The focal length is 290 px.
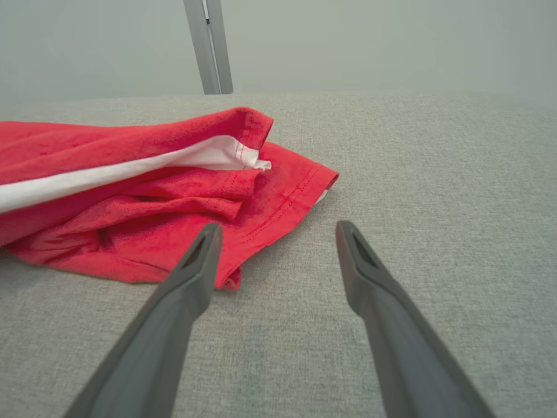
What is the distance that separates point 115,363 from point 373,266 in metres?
0.07

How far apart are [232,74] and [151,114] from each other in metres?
0.40

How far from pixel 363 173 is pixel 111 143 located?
0.583ft

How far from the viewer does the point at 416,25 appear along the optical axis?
58.1cm

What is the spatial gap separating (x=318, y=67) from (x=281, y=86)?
9.4 cm

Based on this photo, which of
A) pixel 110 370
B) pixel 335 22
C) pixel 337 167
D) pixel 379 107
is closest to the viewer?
pixel 110 370

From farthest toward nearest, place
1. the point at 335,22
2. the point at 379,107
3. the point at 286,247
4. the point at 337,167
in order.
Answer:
1. the point at 335,22
2. the point at 379,107
3. the point at 337,167
4. the point at 286,247

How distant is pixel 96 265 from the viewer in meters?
0.17

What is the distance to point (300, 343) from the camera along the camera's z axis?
141 millimetres

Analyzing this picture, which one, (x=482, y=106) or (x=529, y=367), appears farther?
(x=482, y=106)

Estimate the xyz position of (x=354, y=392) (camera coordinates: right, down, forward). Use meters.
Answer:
(0.034, 0.081, 0.127)

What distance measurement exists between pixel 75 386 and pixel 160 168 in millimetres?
117

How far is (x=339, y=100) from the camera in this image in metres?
0.35

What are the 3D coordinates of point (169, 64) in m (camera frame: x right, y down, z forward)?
(-0.255, -0.338, 0.653)

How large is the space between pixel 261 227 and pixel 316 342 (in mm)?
69

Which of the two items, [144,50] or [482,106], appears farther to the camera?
[144,50]

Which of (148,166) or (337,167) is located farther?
(337,167)

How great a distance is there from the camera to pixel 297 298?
6.19 inches

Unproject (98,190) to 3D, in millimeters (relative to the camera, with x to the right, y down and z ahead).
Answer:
(-103, -11, 159)

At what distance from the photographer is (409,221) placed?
0.636 feet

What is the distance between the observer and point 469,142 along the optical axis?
0.869 ft

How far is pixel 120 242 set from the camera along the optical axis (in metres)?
0.17

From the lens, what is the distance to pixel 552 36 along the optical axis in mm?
578
